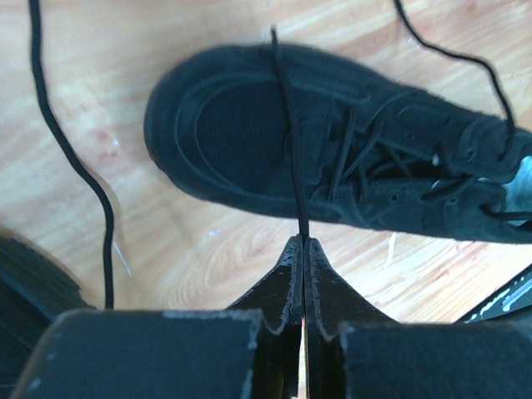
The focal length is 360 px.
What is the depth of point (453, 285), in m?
0.335
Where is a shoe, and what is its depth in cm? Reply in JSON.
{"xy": [416, 166], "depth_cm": 18.3}
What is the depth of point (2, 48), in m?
0.172
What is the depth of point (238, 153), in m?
0.174
